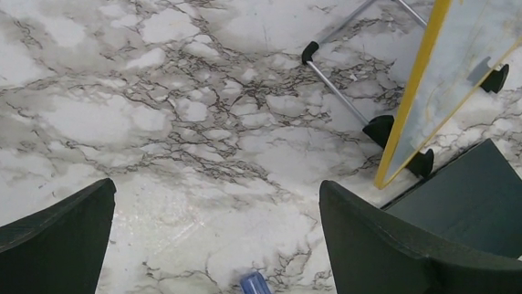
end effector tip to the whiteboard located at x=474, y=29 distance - 8 inches
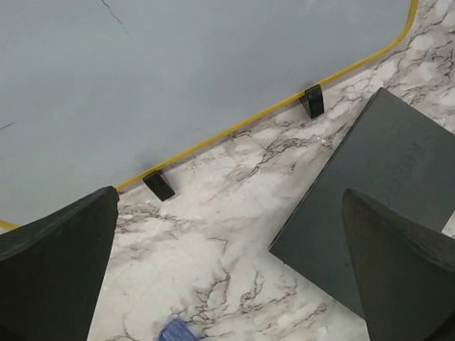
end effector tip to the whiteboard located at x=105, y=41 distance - 4 inches
